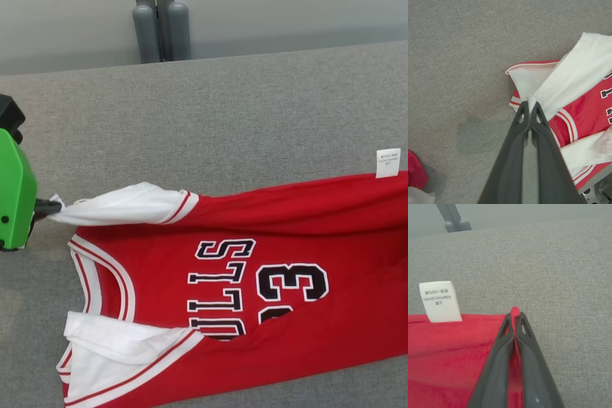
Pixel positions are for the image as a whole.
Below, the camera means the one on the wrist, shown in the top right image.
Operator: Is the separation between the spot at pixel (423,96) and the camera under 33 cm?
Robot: Yes
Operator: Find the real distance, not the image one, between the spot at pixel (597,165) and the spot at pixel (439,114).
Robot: 26.5 cm
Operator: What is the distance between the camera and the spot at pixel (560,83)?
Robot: 11.8 cm
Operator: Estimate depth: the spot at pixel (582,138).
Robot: 21.4 cm
